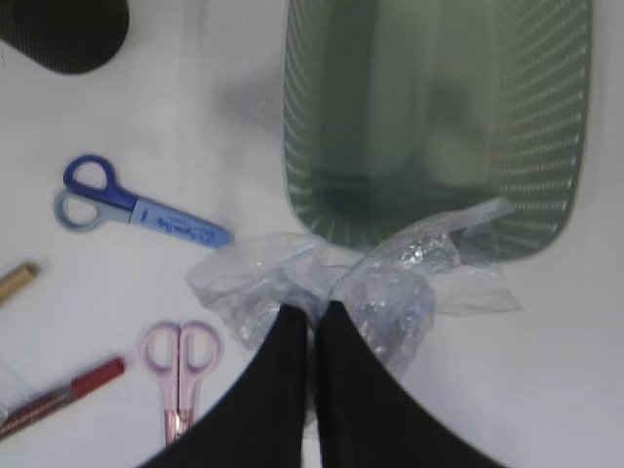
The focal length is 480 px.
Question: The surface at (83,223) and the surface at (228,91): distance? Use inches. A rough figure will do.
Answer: Roughly 5 inches

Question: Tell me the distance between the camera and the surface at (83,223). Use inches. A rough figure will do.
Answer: Roughly 13 inches

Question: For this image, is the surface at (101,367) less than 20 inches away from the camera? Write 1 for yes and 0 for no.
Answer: 1

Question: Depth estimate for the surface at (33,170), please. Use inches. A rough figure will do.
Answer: Roughly 13 inches

